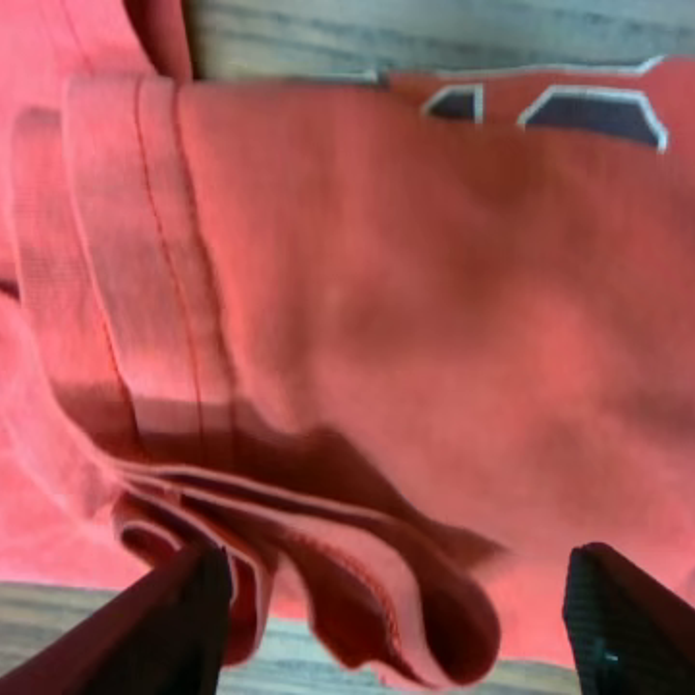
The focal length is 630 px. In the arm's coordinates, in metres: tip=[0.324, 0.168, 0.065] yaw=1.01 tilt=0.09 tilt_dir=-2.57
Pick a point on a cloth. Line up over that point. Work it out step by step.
Cloth: at (383, 340)
Spot straight below the gripper: (414, 430)
Error right in the image ~ -0.007 m
Error up in the image ~ 0.020 m
Image right, in the arm's axes = (cos(yaw), sin(yaw)) = (cos(1.01), sin(1.01)) = (0.532, 0.847)
Image up, in the arm's axes = (-sin(yaw), cos(yaw)) = (-0.847, 0.532)
Move = error right * image right + error up * image up = -0.007 * (0.532, 0.847) + 0.020 * (-0.847, 0.532) = (-0.021, 0.005) m
Goal = tip + move = (0.324, 0.168) + (-0.021, 0.005) = (0.303, 0.173) m
Distance to move = sqrt((-0.021)**2 + 0.005**2) = 0.022 m
Lined up to begin with (within 0.02 m)? 0.022 >= 0.02, so no
